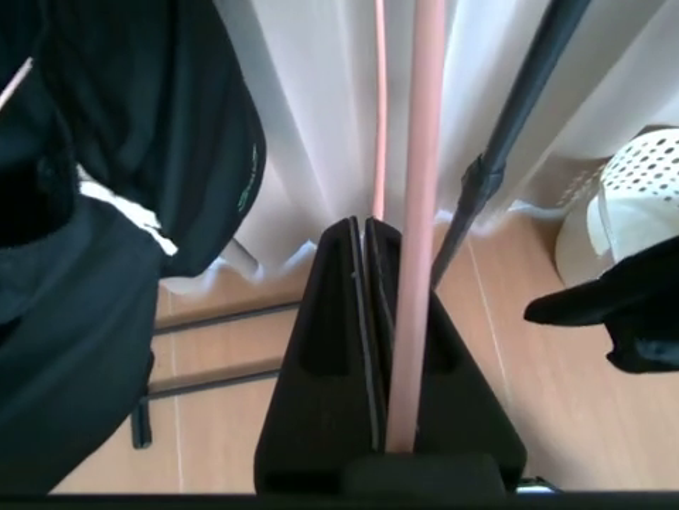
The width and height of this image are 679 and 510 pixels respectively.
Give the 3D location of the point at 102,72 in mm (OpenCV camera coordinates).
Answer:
(-168, -130, 323)

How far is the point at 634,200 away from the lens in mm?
1207

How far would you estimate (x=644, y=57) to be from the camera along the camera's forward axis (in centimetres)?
66.1

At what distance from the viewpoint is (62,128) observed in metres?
0.295

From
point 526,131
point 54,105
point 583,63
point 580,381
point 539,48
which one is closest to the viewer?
point 539,48

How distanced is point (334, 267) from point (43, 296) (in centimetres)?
32.1

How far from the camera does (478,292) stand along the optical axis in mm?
1216

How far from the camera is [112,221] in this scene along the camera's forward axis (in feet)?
1.233

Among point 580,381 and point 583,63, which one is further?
point 580,381

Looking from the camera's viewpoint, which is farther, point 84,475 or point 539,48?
point 84,475

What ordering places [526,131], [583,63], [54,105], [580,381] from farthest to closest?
[580,381], [526,131], [583,63], [54,105]

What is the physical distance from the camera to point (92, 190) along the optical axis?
31.8 cm

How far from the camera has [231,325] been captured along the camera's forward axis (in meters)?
1.254

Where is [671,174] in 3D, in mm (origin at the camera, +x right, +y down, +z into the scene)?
(772, -186, 1089)

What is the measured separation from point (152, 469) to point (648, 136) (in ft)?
4.532

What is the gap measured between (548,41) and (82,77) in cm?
29.6

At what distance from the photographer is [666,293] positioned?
467 millimetres

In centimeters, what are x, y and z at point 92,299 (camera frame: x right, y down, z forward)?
(-22.8, 4.1, 42.0)

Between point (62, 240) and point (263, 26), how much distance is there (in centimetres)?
25.6

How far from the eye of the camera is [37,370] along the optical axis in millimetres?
386

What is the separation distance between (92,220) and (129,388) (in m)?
0.262

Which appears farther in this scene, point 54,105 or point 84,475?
point 84,475

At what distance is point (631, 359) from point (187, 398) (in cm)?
103.6
